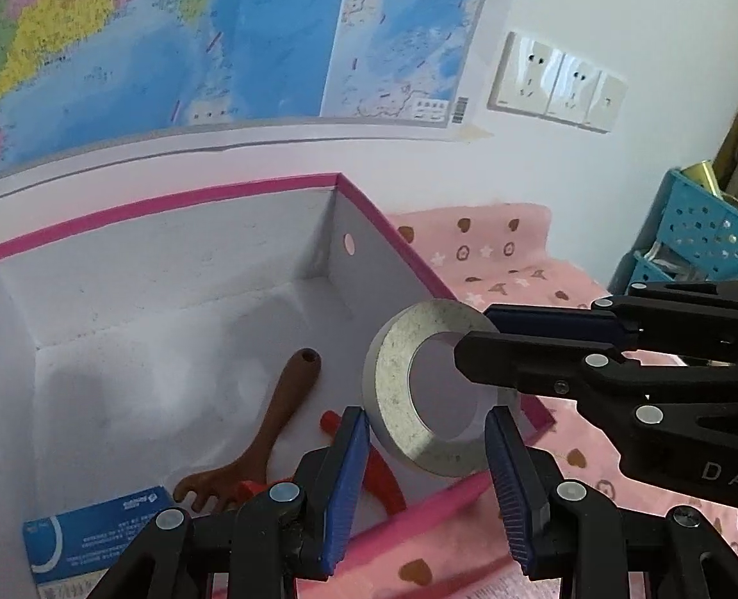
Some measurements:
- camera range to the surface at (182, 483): 0.191 metres
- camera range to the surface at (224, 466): 0.208 metres
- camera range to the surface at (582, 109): 0.401 metres
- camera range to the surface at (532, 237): 0.473 metres
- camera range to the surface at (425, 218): 0.390 metres
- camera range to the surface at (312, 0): 0.221 metres
